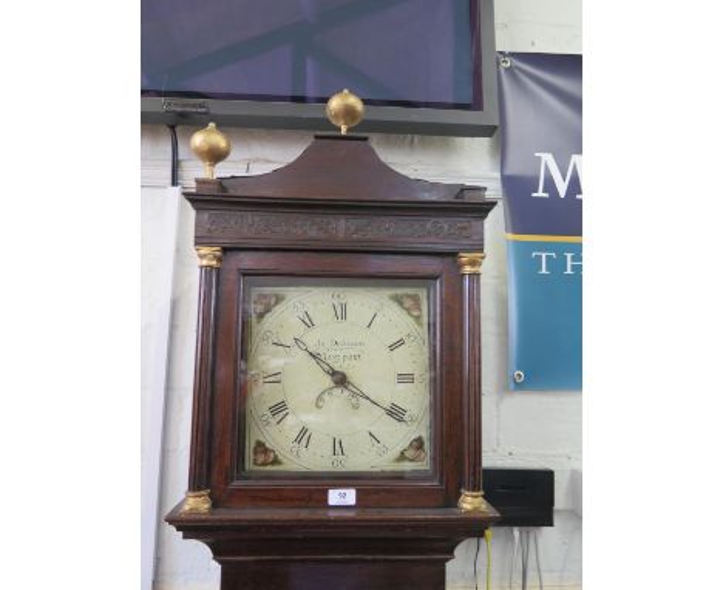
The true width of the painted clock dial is 29 cm.
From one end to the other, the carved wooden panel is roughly 42 cm.
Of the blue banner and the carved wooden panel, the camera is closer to the carved wooden panel.
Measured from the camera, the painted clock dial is 120 cm away.
